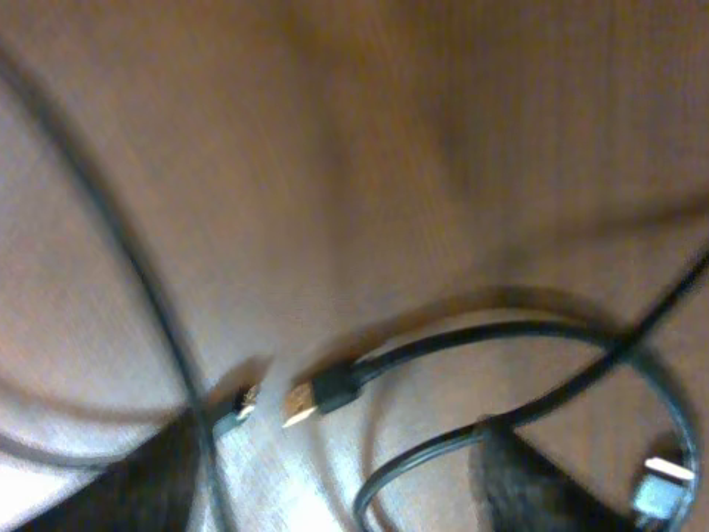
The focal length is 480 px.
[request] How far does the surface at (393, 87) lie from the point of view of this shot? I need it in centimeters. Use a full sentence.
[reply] The distance from the camera to the surface at (393, 87) is 14.0 centimeters.
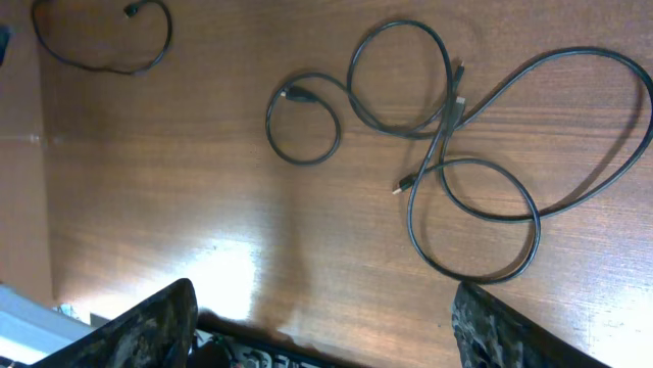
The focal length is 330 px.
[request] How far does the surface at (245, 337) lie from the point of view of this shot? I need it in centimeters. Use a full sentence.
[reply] The distance from the camera to the surface at (245, 337) is 54.1 centimeters.
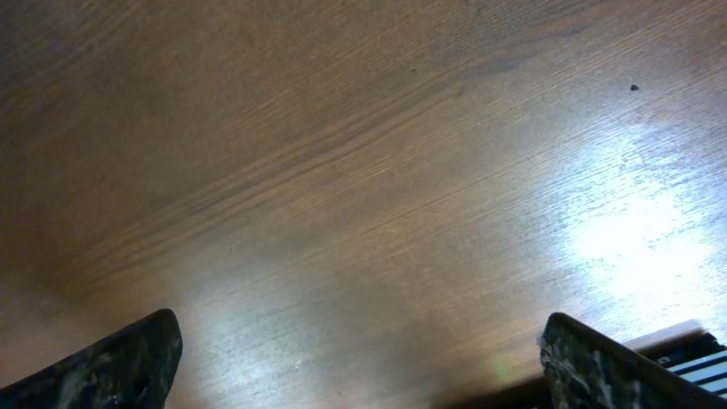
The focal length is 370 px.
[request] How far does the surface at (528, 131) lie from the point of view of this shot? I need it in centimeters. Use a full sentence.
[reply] The distance from the camera to the surface at (528, 131) is 29.8 centimeters.
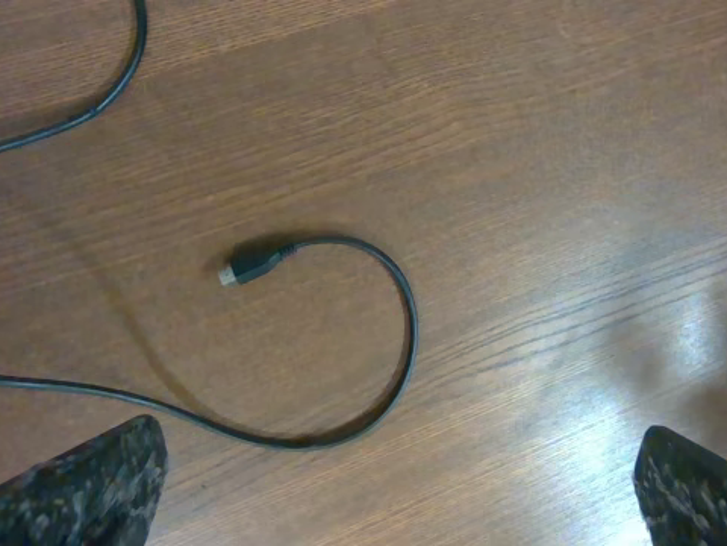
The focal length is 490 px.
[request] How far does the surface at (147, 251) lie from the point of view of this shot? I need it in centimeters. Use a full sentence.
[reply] The distance from the camera to the surface at (147, 251) is 33.0 centimeters.
